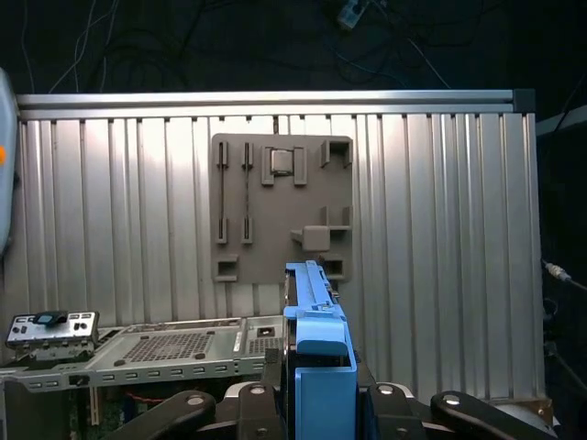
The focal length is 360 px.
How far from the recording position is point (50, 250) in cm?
51.5

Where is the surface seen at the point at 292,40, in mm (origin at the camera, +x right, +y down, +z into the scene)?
(-6, -706, 1382)

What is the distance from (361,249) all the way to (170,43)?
3.974ft

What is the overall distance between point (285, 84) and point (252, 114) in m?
0.923

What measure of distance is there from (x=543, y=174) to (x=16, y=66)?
2078 mm

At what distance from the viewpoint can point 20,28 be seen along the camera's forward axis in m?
1.312

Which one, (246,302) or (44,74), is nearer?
(246,302)

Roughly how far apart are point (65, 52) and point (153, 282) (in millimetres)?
1249

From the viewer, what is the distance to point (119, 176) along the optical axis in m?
0.524

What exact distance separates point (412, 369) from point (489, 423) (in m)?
0.515

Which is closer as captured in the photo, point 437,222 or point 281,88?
point 437,222

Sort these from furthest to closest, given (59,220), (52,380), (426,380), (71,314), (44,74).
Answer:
(44,74) > (426,380) > (59,220) > (71,314) > (52,380)

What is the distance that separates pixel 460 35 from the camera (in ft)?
4.711

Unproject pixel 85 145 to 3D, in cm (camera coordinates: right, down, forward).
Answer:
(-30.1, -11.5, 52.0)

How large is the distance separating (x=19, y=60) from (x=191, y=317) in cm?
137.0

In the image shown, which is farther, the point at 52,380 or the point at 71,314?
the point at 71,314

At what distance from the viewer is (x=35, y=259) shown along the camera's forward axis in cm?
51.3

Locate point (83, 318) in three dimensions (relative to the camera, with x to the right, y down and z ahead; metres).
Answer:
(-0.233, 0.103, 0.397)

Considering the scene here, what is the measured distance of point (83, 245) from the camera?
1.702 ft

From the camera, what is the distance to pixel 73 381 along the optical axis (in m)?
0.351

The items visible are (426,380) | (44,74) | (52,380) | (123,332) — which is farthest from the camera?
(44,74)

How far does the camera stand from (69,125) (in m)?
0.518

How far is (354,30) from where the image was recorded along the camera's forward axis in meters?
1.400
